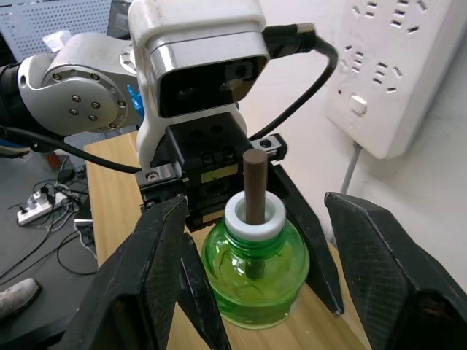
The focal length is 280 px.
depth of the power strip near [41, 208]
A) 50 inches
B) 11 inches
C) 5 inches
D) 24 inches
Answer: A
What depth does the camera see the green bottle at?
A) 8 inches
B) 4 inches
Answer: B
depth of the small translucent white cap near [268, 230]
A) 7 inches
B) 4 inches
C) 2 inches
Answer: B
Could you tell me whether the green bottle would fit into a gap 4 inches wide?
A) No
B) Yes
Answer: B
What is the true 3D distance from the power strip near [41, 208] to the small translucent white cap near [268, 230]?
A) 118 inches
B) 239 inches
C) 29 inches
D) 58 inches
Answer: D
